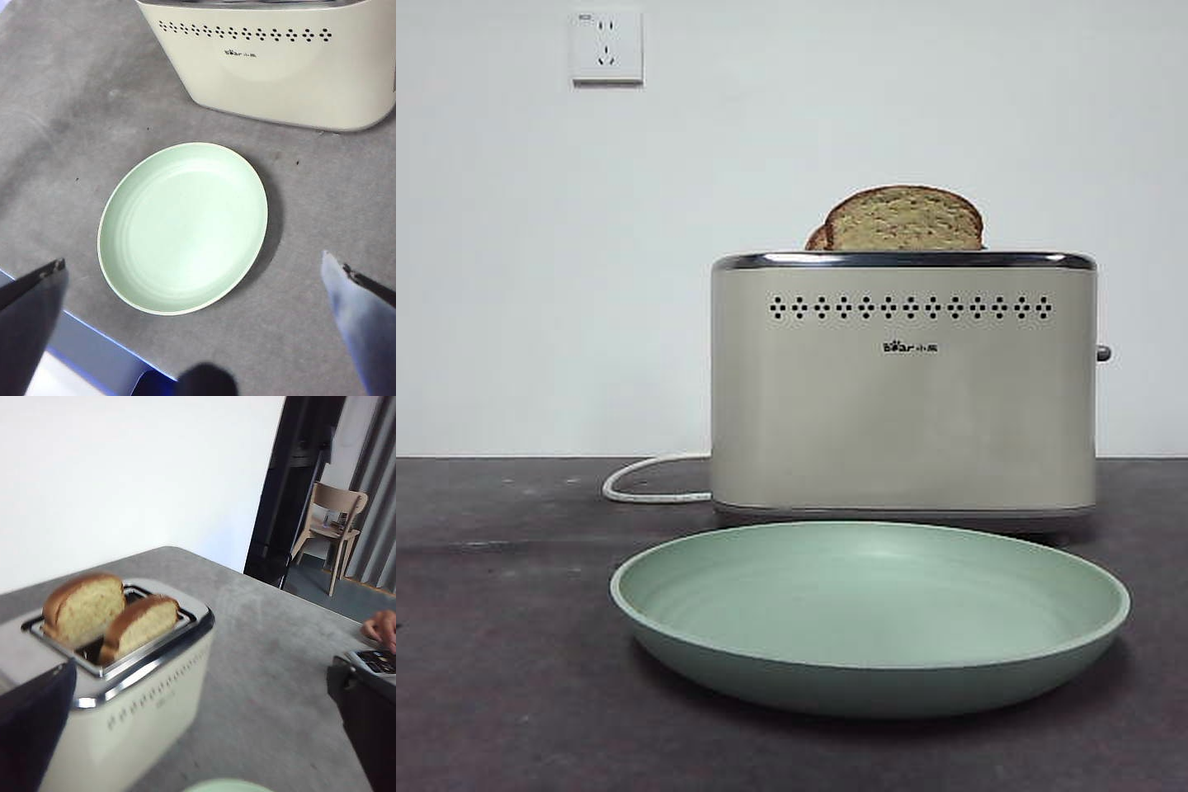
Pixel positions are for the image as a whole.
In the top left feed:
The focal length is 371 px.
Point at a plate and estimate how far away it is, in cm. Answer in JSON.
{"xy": [182, 227], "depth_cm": 41.6}
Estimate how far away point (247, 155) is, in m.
0.43
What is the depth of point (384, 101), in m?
0.35
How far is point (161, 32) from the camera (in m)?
0.37
